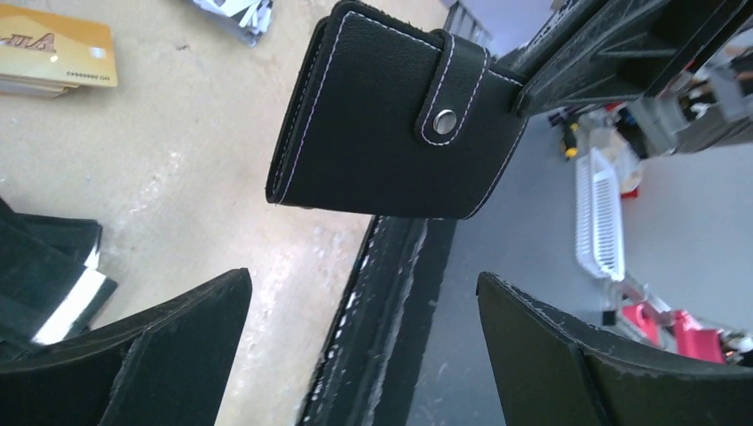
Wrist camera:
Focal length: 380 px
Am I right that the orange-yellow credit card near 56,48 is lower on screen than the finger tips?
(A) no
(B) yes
A
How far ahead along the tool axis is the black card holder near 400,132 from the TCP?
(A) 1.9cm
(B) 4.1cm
B
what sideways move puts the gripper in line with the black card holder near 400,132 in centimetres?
1.5cm to the right.
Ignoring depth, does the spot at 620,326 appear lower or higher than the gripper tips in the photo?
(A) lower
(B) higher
A
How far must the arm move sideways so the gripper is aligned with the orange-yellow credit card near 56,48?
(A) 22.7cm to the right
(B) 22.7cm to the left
B
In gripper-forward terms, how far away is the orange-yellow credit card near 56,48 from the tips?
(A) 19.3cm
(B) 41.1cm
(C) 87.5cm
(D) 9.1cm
A
